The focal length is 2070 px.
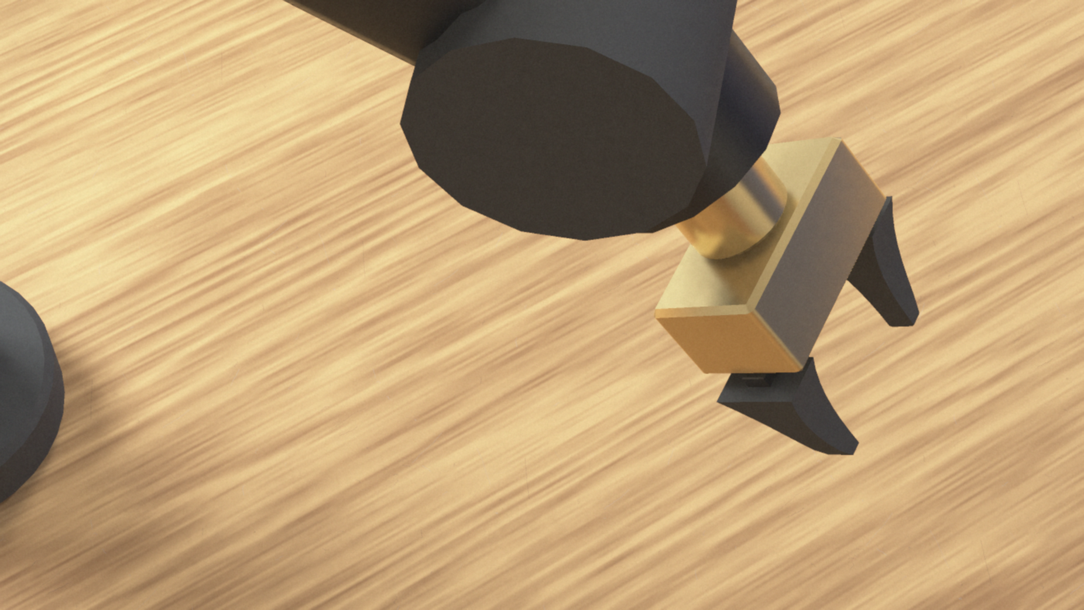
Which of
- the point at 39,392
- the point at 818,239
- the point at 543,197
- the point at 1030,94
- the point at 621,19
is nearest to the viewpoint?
the point at 621,19

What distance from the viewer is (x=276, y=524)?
100.5 centimetres

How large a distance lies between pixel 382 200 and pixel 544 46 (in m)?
0.451

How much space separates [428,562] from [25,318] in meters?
0.237

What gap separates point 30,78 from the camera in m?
1.168

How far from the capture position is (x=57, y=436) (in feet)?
3.393

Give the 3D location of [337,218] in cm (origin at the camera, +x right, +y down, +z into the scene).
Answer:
(-10.9, -4.6, 111.1)

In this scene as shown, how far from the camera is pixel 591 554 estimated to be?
99.6cm

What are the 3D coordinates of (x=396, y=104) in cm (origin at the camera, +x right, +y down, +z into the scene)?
(-8.1, -11.2, 115.7)

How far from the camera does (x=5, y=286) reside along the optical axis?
3.430 feet

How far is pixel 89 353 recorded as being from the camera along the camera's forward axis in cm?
106.2

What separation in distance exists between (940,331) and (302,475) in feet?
1.096

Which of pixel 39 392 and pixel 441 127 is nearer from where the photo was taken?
pixel 441 127

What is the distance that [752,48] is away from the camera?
1180 millimetres

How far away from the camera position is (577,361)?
1.059 meters

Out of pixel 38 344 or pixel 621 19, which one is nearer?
pixel 621 19

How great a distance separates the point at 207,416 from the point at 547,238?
20.4cm

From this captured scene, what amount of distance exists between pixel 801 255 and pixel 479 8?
17.3 cm

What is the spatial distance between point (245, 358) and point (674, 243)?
23.3 cm

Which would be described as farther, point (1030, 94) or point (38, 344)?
point (1030, 94)

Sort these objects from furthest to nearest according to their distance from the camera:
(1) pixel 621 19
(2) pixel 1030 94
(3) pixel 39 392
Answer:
(2) pixel 1030 94 > (3) pixel 39 392 > (1) pixel 621 19

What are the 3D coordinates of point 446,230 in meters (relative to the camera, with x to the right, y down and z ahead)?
(-0.051, -0.040, 1.107)

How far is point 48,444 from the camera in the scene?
1.022 meters
